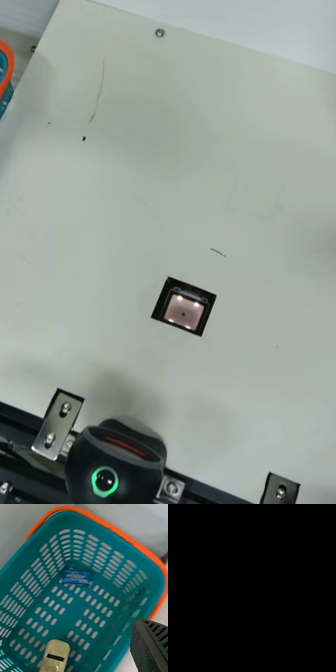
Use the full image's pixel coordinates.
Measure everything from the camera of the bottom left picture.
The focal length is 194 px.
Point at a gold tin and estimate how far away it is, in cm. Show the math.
Pixel: (54, 662)
Endpoints: (42, 658), (65, 665)
Size in the image = sqrt((65 - 42)^2 + (665 - 658)^2) = 24 px
True size ≈ 5.7 cm
Distance = focal length * true size / size in the image = 194 * 5.7 / 24 = 46.1 cm
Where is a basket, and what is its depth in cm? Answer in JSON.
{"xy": [22, 561], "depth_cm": 36.9}
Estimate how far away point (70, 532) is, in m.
0.427
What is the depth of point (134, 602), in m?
0.437
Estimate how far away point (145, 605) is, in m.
0.355
